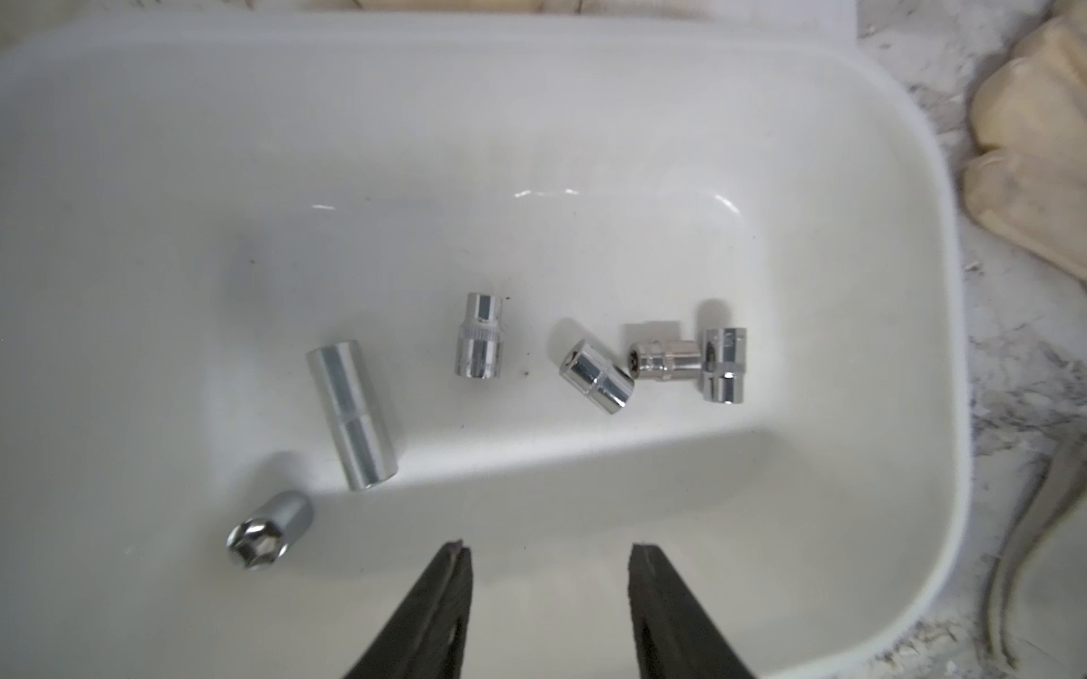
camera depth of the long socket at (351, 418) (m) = 0.134
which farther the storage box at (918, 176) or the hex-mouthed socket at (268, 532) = hex-mouthed socket
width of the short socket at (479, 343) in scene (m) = 0.016
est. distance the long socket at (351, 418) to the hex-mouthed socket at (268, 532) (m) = 0.045
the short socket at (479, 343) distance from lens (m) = 0.149
